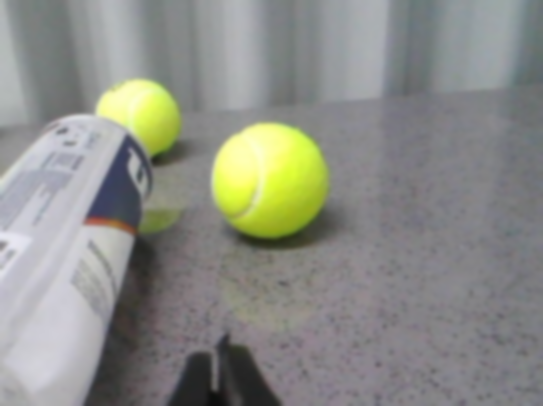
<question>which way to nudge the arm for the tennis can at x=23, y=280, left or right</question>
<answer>The tennis can at x=23, y=280? left.</answer>
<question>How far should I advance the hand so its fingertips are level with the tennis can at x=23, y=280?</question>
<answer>Around 0.080 m to go.</answer>
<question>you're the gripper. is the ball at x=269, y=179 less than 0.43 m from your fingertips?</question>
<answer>yes</answer>
